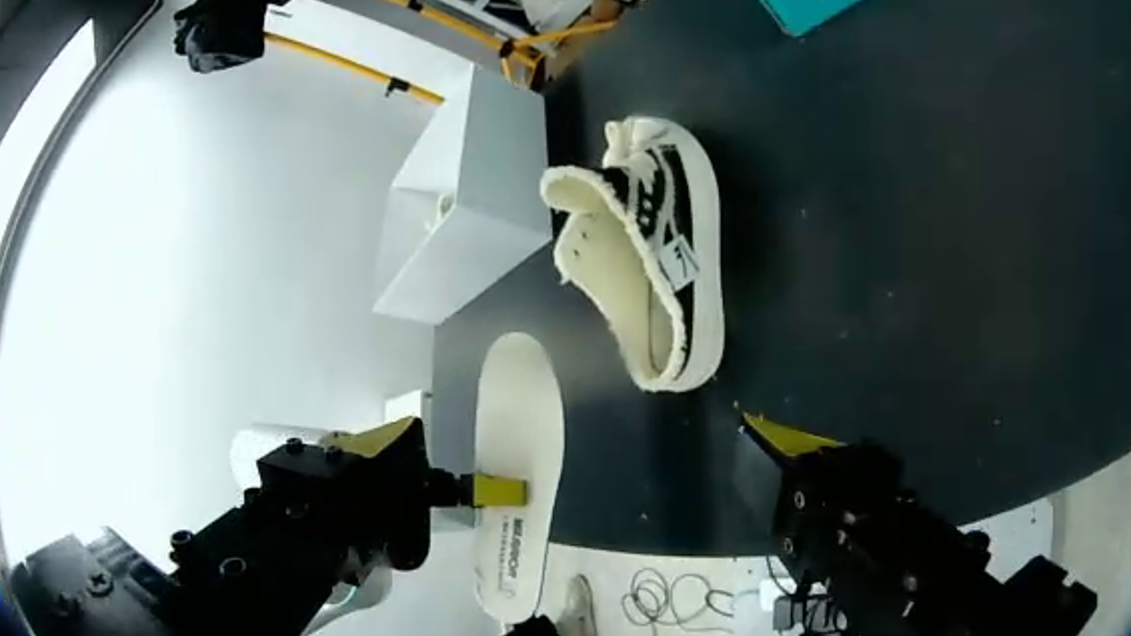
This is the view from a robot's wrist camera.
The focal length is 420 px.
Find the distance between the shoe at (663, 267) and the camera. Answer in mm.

306 mm

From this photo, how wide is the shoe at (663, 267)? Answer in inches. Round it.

5 in

